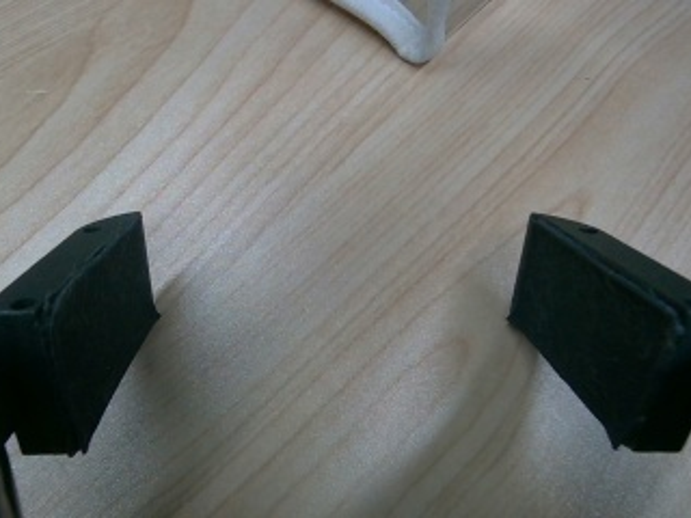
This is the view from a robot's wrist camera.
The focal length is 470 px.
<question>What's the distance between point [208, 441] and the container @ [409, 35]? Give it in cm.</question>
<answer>roughly 12 cm</answer>
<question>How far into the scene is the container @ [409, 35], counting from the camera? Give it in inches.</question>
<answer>Roughly 5 in.</answer>
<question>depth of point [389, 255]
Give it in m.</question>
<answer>Roughly 0.11 m.</answer>
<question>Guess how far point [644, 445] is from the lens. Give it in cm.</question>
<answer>I'd estimate 7 cm.</answer>
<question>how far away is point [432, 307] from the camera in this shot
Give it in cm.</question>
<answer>Somewhere near 11 cm.</answer>
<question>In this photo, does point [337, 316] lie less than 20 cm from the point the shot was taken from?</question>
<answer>yes</answer>
